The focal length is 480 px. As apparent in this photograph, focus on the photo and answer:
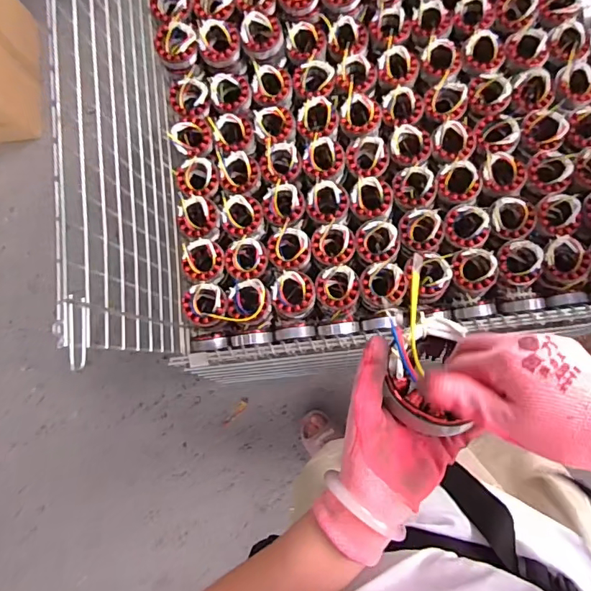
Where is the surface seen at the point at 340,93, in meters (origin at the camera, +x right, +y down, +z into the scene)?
(0.094, -0.424, 1.006)

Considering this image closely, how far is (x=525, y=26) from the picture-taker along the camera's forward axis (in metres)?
0.98

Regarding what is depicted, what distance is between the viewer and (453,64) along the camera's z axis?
0.98m

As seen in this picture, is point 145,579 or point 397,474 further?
point 145,579

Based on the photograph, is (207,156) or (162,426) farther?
(162,426)

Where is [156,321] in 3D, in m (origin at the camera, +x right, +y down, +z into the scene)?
(-0.238, 0.044, 0.818)

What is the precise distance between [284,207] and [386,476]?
743 millimetres

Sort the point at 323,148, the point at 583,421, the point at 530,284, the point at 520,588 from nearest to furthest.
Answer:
the point at 583,421 → the point at 520,588 → the point at 530,284 → the point at 323,148

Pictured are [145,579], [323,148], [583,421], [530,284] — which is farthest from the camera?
[145,579]

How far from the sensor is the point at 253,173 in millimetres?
990

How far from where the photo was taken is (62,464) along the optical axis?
52.86 inches

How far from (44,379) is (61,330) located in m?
0.96

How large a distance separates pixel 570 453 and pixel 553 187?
803mm

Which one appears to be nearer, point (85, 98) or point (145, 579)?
point (85, 98)

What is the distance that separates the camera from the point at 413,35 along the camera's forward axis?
39.82 inches

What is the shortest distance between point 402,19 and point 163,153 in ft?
1.87

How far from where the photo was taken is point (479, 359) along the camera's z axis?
32.2 cm

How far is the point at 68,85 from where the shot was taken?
2.019 feet

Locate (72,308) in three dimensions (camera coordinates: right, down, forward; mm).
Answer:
(-257, 15, 551)

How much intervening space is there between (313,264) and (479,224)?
1.127ft

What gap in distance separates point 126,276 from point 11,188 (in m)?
1.00

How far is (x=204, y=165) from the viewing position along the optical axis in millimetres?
982

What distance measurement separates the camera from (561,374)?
0.964 ft
